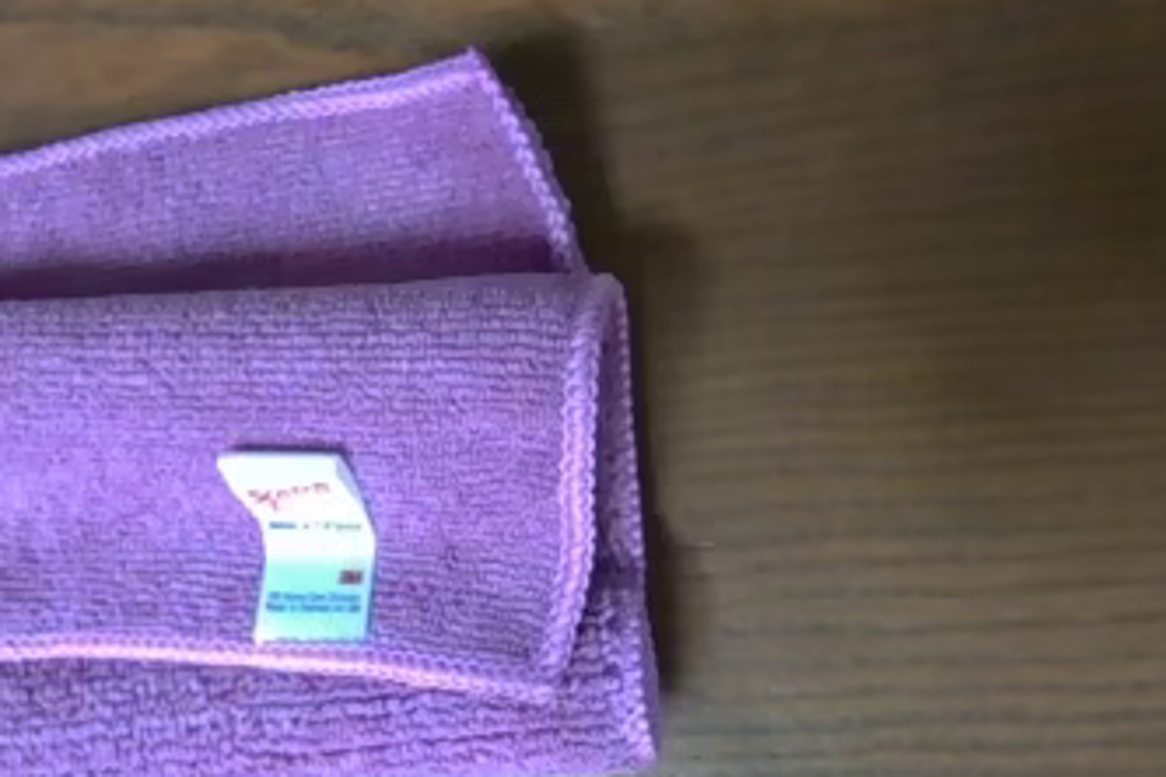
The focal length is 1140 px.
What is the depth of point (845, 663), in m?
0.193
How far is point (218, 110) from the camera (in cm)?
20.3
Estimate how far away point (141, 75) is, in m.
0.212
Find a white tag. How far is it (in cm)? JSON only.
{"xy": [292, 488], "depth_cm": 18.3}
